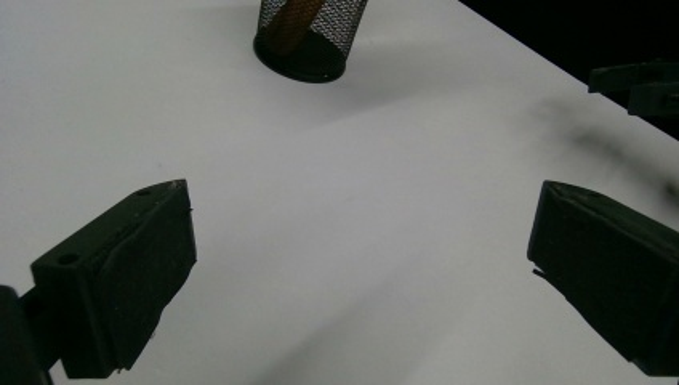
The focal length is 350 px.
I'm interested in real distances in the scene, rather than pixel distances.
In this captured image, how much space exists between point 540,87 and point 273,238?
0.417 meters

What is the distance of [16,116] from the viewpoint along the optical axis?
0.185 metres

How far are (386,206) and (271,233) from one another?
0.079 metres

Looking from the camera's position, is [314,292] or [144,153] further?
[144,153]

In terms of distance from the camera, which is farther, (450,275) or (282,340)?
(450,275)

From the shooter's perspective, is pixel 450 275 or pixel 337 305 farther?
pixel 450 275

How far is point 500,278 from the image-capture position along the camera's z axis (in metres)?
0.216

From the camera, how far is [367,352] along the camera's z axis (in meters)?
0.162

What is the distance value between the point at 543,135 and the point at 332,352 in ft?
1.052

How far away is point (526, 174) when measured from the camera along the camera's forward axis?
0.300 metres

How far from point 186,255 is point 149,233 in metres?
0.016

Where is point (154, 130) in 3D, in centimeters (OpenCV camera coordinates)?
(-11.1, -3.7, 20.7)

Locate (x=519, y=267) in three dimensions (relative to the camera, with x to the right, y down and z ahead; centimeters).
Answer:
(11.8, 4.9, 22.7)

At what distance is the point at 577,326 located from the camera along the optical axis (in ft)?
0.689

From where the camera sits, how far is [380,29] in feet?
1.312

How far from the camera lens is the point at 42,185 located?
6.50 inches

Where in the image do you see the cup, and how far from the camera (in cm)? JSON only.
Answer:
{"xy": [309, 37], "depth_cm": 26.4}

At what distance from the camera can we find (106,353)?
0.198 ft
